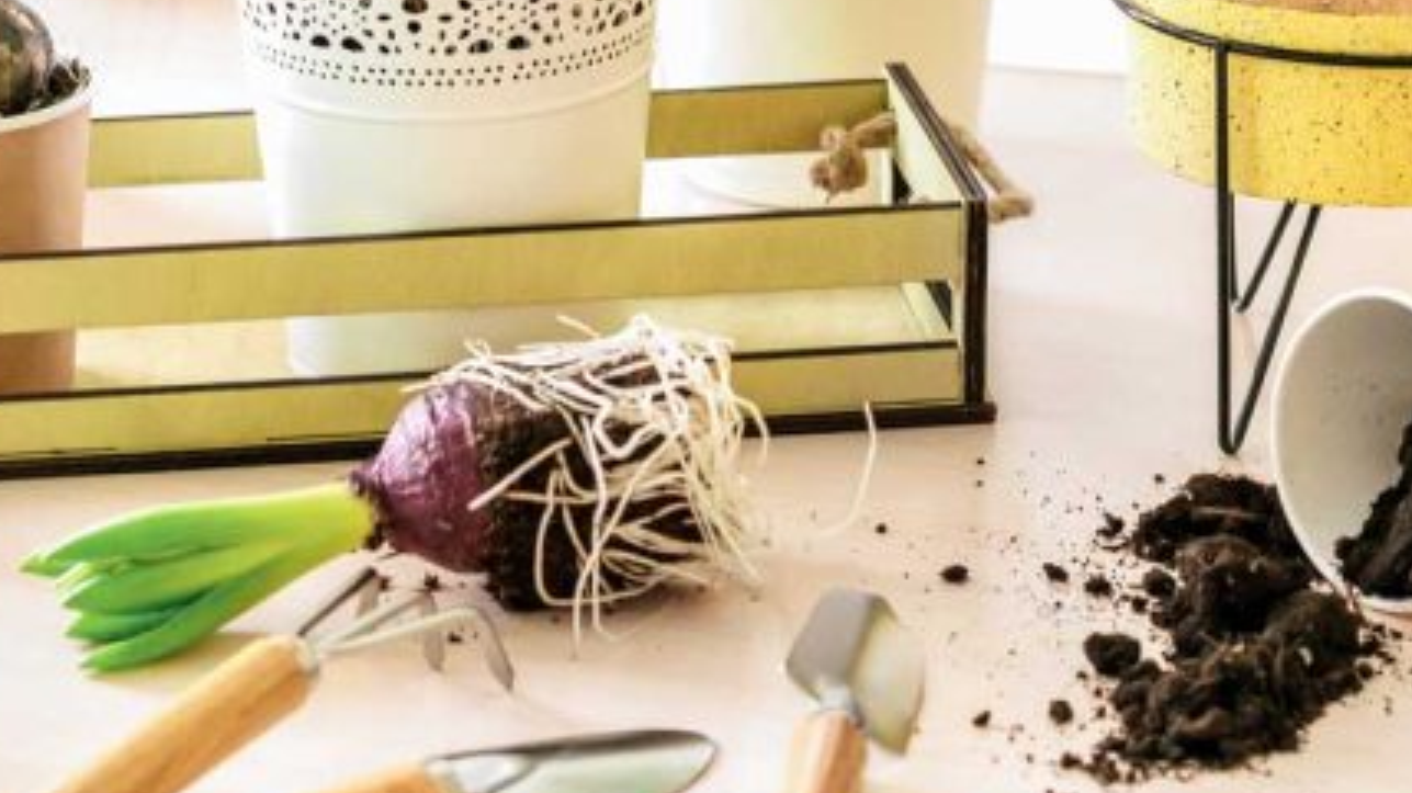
The gold metal tray appears at a camera distance of 1.21m.
The pile of dark soil near x=1222, y=639 sits 1.11m from the camera.
Seen from the camera, the point at x=1094, y=301 lies at a depth of 1.34m.
Along the camera's viewing axis, the point at x=613, y=271 is 1.21m out.
